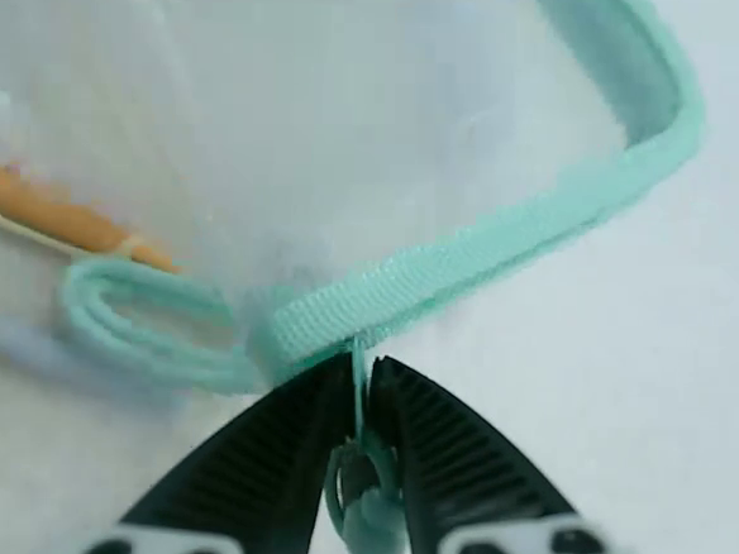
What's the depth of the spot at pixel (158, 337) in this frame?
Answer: approximately 175 mm
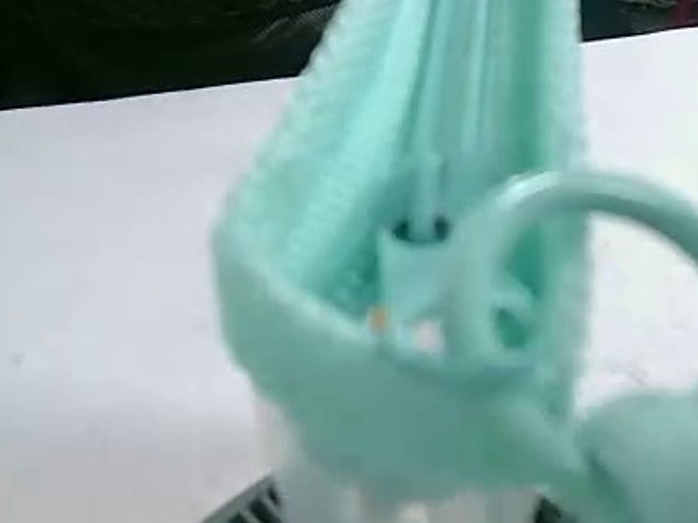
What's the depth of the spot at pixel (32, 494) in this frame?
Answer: approximately 300 mm
